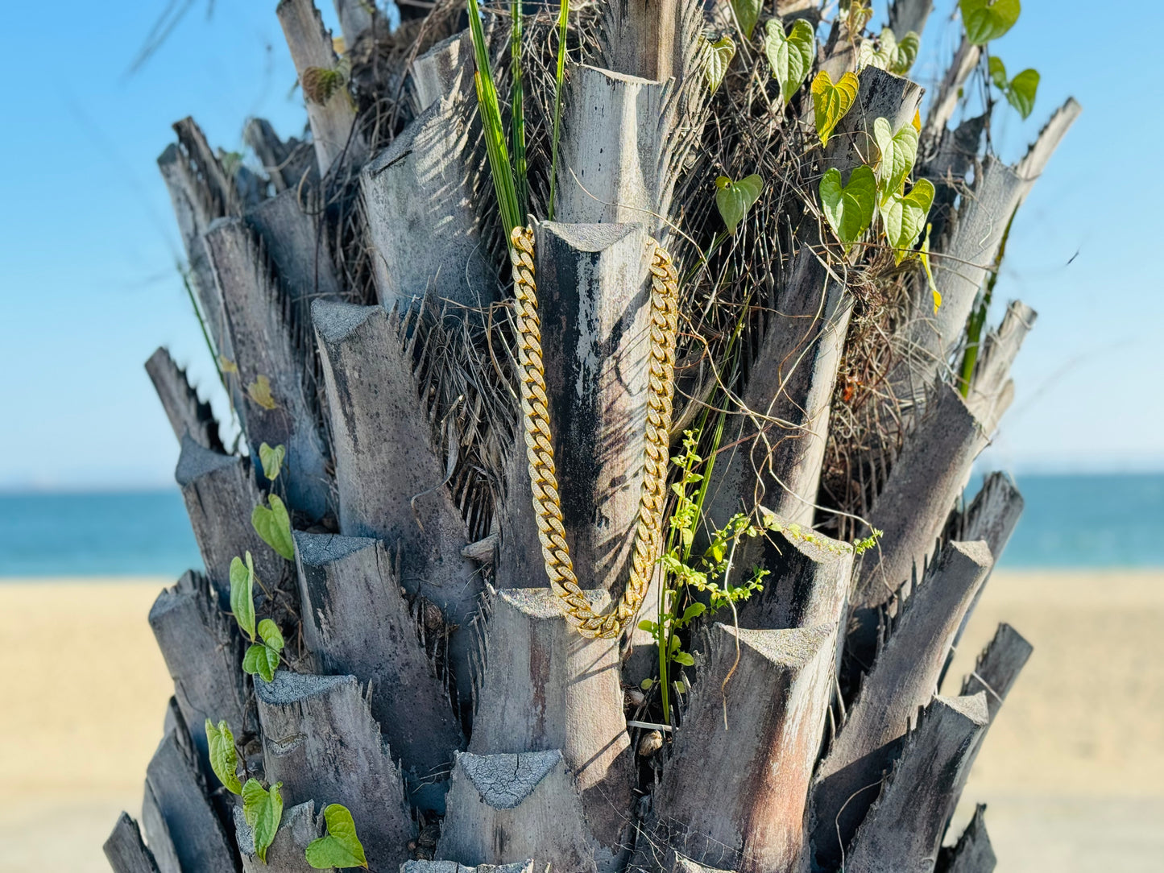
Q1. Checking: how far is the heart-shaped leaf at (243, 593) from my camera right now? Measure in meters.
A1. 0.680

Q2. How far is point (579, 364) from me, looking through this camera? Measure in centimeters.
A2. 62.3

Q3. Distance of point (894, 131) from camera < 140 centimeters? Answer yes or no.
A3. Yes

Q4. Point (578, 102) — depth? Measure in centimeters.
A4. 64.3

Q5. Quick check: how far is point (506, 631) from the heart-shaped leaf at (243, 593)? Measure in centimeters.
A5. 18.4

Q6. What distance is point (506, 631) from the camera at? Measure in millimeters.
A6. 615

